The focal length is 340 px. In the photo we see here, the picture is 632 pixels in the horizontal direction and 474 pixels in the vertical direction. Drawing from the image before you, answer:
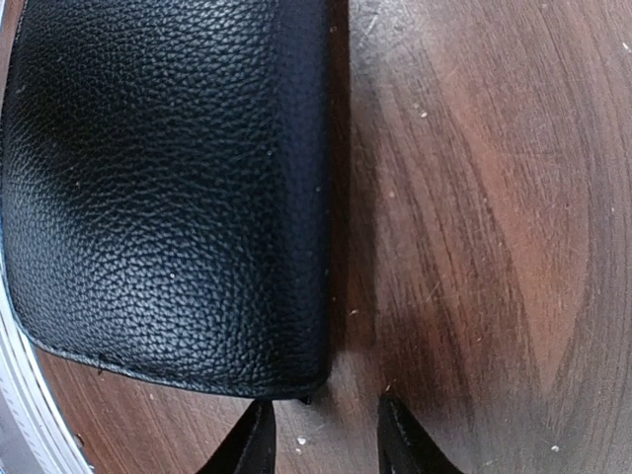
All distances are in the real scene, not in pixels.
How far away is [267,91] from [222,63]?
1.2cm

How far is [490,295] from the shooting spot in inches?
3.19

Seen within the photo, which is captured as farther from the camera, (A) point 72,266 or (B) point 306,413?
(B) point 306,413

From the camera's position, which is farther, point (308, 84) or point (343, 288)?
point (343, 288)

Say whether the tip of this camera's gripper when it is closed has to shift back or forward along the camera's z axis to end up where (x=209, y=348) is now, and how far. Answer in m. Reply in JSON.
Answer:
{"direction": "back", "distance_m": 0.024}

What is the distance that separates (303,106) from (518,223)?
2.39 inches

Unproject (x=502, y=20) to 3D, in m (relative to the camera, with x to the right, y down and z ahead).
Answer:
(0.050, -0.059, 0.069)

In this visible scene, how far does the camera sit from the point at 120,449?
0.139 meters

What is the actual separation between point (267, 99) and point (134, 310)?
0.182 feet

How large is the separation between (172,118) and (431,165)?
6.2cm

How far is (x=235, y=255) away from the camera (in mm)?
66

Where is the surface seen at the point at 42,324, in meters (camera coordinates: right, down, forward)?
(-0.081, 0.026, 0.071)

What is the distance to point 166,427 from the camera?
12.2 centimetres

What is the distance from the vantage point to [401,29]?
77 mm

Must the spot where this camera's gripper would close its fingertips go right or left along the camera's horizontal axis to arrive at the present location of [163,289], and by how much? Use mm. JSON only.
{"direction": "left", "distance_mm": 36}

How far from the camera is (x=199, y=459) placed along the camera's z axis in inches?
4.73

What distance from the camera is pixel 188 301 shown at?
0.067 meters

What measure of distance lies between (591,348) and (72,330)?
0.148 metres

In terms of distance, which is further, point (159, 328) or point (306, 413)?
point (306, 413)

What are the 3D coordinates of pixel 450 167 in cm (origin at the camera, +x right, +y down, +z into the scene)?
(3.3, -1.7, 8.0)

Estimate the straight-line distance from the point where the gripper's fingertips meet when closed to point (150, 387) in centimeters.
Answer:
8.1

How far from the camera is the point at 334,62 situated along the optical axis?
0.084 m

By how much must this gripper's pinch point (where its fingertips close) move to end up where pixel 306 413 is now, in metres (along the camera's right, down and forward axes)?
(-0.006, 0.005, 0.009)

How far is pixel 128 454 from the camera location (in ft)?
0.453
